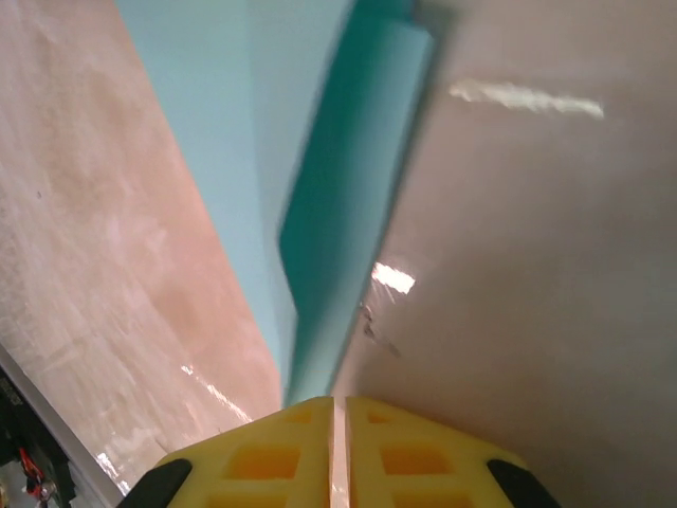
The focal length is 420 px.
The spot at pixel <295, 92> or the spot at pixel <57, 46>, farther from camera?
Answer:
The spot at pixel <57, 46> is the more distant one.
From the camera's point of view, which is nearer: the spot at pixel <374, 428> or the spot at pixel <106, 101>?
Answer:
The spot at pixel <374, 428>, it seems.
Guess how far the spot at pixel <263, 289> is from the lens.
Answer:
10.4cm, roughly.
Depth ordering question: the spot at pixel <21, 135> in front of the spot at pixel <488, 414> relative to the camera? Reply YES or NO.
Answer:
NO
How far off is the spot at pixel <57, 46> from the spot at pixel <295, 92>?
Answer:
Approximately 10.7cm.
